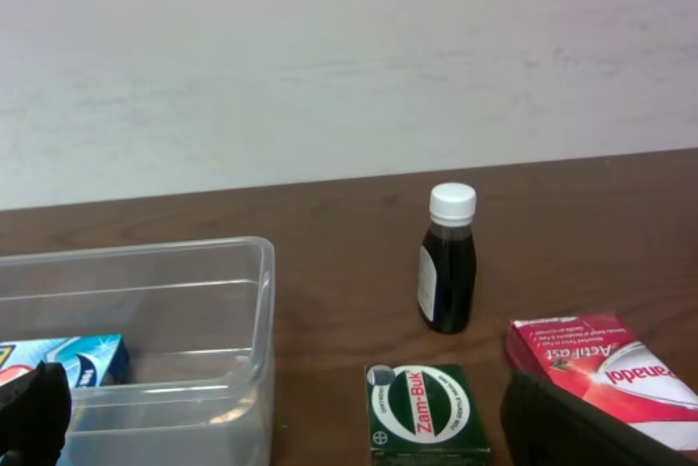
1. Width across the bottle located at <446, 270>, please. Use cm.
Looks like 3.7 cm.
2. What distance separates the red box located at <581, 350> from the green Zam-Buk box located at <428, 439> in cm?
Just about 11.5 cm.
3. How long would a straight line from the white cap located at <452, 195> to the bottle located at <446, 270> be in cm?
Around 5.6 cm, point to point.
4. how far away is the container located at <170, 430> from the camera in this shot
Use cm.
Its depth is about 20.4 cm.
